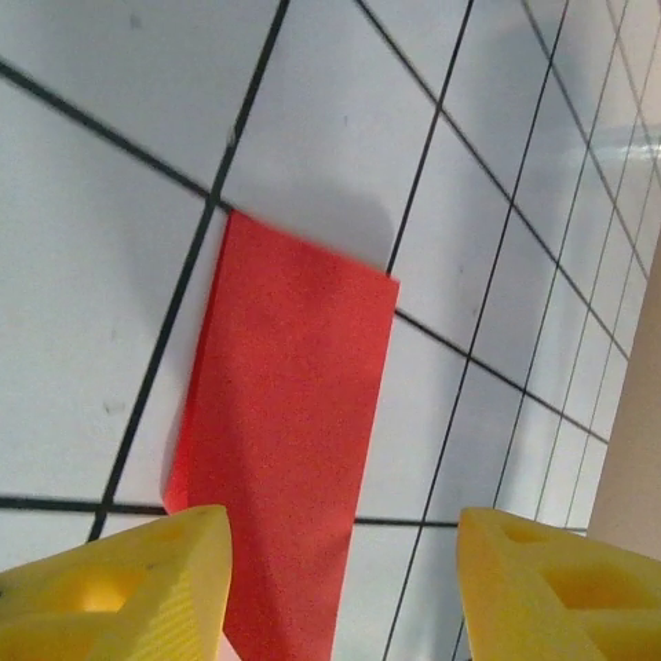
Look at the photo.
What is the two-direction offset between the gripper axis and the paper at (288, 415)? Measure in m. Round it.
Go 0.02 metres left and 0.05 metres down.

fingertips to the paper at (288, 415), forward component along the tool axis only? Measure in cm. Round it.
About 11 centimetres.

